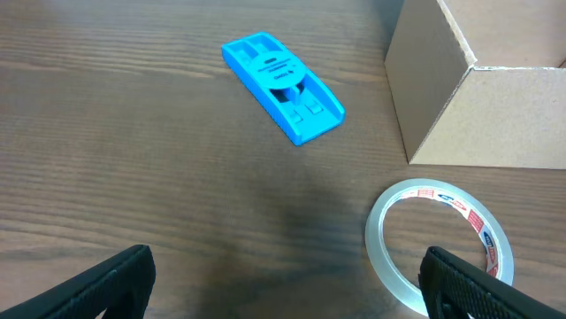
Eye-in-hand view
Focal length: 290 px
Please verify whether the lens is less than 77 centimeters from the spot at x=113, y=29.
yes
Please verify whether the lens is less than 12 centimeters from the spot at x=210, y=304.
no
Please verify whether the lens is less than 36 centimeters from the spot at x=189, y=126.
yes
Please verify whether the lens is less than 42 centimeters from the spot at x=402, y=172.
yes
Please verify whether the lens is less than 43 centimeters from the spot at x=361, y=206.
yes
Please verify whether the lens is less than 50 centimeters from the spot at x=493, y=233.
yes
